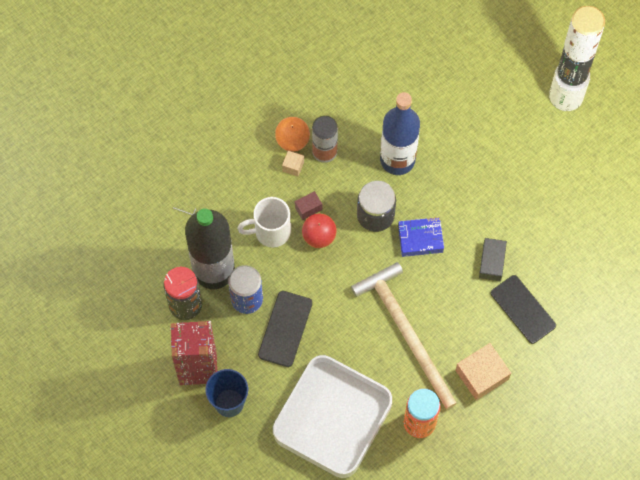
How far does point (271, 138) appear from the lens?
12.417 ft

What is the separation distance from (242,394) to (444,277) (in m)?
0.491

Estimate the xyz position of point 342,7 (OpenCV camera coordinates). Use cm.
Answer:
(5.0, -51.4, 389.5)

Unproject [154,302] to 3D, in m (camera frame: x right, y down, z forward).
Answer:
(-0.343, 0.130, 3.655)

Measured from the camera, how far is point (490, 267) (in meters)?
3.644

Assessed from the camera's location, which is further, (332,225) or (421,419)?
(332,225)

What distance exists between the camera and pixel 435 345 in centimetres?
362.3

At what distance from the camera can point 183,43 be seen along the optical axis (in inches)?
152.13

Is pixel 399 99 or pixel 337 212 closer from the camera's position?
pixel 399 99

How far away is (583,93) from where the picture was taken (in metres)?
3.745

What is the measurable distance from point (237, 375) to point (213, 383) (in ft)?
0.174

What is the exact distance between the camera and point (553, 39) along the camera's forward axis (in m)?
3.867

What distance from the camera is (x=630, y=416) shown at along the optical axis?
357.0cm

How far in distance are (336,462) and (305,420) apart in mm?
107

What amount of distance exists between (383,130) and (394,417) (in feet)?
1.918

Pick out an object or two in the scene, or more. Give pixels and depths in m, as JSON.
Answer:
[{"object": "block", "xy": [308, 205], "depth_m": 3.690}, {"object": "phone", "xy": [523, 309], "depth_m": 3.641}]

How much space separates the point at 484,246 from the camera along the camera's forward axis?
3660 millimetres
